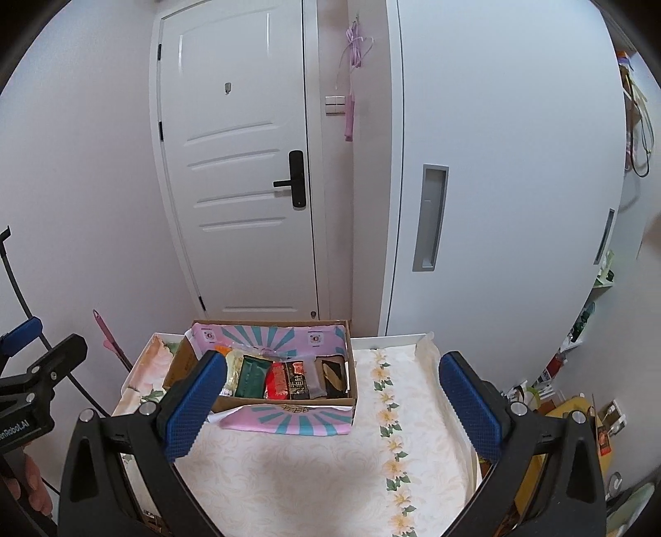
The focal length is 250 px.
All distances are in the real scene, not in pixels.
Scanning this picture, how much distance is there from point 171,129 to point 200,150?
221 millimetres

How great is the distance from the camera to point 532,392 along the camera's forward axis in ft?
2.52

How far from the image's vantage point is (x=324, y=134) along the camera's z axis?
39.13 inches

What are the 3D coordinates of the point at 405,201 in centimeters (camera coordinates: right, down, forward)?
(12.4, -13.3, 39.1)

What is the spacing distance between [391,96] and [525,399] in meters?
1.15

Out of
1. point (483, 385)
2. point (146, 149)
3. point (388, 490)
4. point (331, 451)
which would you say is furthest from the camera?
point (146, 149)

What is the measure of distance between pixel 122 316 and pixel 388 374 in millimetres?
1087

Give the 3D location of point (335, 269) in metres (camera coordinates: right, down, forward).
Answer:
(0.025, -0.070, 1.382)

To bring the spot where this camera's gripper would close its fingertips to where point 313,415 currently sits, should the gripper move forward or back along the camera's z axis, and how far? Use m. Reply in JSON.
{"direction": "forward", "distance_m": 0.212}

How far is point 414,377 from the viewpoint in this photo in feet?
1.51

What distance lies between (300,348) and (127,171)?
1.11 meters

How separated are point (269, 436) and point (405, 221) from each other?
434 millimetres

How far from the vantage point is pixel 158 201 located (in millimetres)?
1072

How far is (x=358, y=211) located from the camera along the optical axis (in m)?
0.88

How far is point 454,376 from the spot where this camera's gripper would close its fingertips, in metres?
0.06

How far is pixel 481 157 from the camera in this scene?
13.43 inches

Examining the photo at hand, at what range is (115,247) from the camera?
78.8 centimetres

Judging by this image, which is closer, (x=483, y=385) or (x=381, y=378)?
(x=483, y=385)

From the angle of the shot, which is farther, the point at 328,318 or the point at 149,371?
the point at 328,318

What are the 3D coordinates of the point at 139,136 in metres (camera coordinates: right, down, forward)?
(-0.925, -0.702, 0.805)

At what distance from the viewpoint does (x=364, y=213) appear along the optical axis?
0.71 metres

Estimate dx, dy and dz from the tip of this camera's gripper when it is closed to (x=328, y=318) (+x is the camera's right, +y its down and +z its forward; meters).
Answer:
(-0.016, 0.190, 1.429)

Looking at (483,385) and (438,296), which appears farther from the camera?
(438,296)

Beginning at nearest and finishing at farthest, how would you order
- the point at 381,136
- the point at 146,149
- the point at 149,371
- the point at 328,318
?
the point at 381,136 < the point at 149,371 < the point at 146,149 < the point at 328,318

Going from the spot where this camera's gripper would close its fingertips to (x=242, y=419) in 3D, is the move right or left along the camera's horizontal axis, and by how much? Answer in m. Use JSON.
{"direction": "left", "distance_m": 0.144}

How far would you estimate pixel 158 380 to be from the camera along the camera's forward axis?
444mm

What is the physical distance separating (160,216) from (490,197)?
141.3cm
